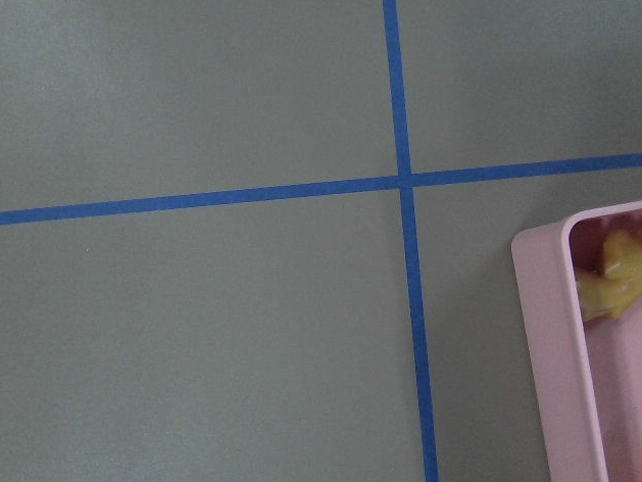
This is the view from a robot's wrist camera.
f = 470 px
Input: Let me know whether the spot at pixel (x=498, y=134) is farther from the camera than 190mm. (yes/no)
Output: yes
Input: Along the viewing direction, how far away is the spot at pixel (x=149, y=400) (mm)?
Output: The depth is 361mm.
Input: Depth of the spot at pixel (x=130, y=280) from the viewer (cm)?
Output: Close to 36.2cm.
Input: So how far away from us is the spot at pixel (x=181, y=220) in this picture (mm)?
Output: Its depth is about 361mm.
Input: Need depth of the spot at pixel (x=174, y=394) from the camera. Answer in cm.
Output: Its depth is about 36.0cm.
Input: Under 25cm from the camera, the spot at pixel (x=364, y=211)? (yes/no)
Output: no
